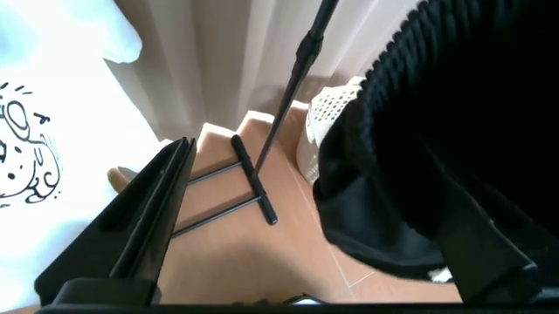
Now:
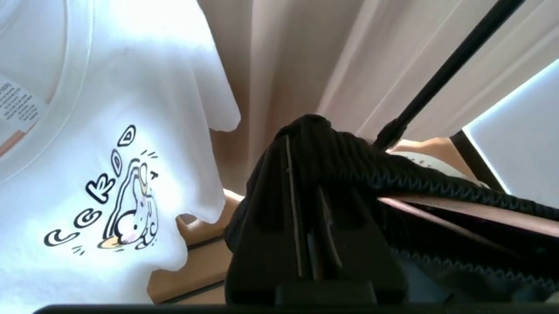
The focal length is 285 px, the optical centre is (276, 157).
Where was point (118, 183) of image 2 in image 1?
out of view
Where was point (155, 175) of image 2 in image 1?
[44, 119]
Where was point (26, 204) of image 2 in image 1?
out of view
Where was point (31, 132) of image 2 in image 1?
out of view
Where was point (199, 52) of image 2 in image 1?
out of view
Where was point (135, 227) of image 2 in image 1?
[12, 176]
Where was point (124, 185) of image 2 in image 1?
out of view
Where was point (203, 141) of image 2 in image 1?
[98, 74]
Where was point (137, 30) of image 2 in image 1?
out of view
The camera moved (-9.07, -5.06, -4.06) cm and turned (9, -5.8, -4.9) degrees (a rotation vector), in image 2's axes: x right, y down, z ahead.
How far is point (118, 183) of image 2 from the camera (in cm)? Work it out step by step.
Match in image 1: out of view, so can't triangulate
Estimated depth ≈ 35.4 cm
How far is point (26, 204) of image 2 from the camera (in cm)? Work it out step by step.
Match in image 1: out of view, so can't triangulate
Estimated depth ≈ 24.6 cm
